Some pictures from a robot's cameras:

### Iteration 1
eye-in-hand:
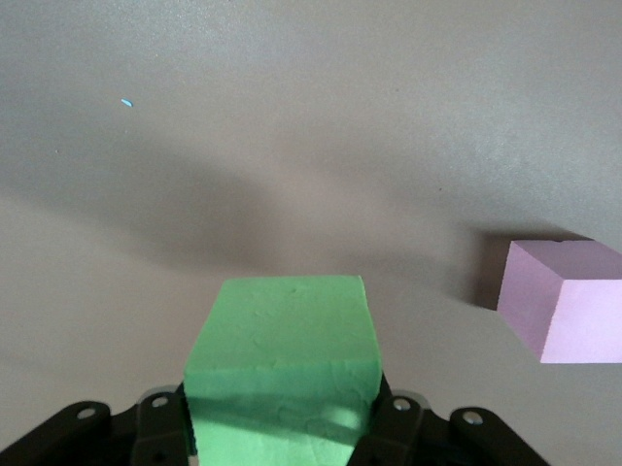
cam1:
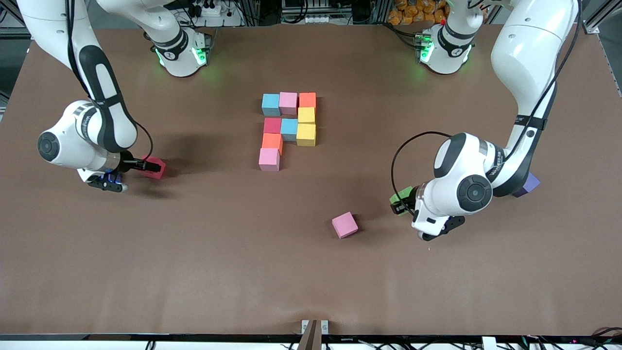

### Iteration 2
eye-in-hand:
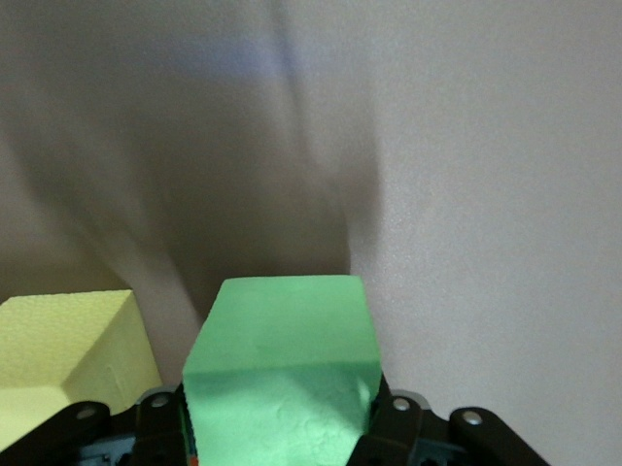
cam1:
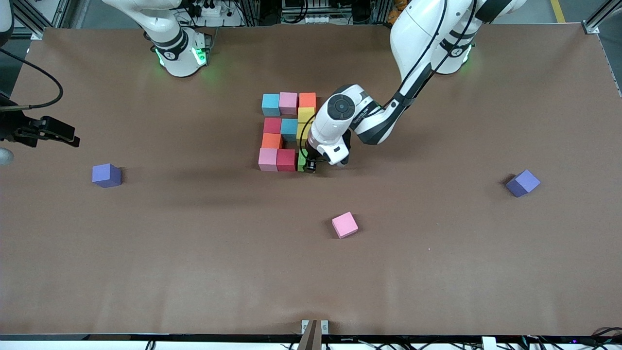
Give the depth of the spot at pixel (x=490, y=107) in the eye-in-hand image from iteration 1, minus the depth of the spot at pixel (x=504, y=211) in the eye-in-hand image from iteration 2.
6.9 cm.
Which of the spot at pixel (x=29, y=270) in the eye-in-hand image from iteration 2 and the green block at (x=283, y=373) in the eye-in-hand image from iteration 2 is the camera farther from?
The spot at pixel (x=29, y=270) in the eye-in-hand image from iteration 2.
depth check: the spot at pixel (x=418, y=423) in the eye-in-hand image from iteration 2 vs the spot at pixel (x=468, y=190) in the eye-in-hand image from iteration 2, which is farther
The spot at pixel (x=468, y=190) in the eye-in-hand image from iteration 2.
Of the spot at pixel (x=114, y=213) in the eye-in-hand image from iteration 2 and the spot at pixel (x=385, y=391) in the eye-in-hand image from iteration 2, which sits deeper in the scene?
The spot at pixel (x=114, y=213) in the eye-in-hand image from iteration 2.
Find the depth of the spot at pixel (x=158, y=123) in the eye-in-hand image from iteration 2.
Around 14.5 cm.
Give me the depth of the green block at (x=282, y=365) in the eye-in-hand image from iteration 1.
Around 11.1 cm.
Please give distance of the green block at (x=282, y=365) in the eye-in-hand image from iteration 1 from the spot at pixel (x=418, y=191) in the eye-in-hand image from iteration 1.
Around 17.7 cm.
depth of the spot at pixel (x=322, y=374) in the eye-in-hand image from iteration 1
Around 11.2 cm.
